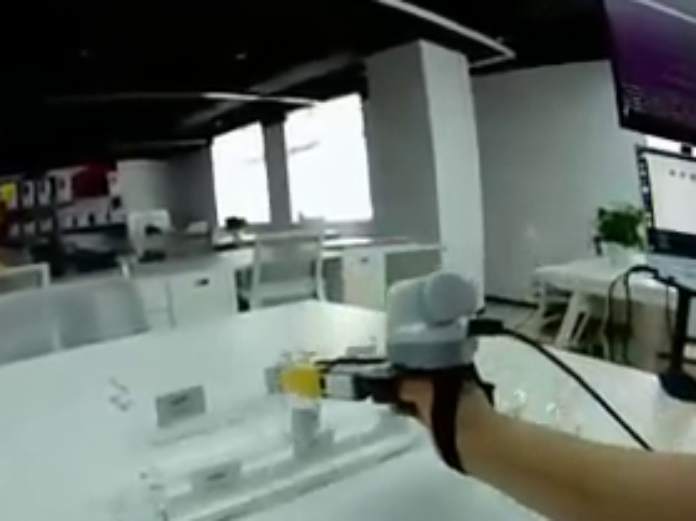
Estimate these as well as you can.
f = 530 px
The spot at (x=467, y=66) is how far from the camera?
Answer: 16.5 feet or so.
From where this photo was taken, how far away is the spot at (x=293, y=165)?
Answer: I'd say 20.0 feet.
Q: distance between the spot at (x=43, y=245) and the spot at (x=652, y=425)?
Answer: That's roughly 18.6 feet.
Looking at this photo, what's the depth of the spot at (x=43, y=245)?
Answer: About 16.4 feet from the camera.
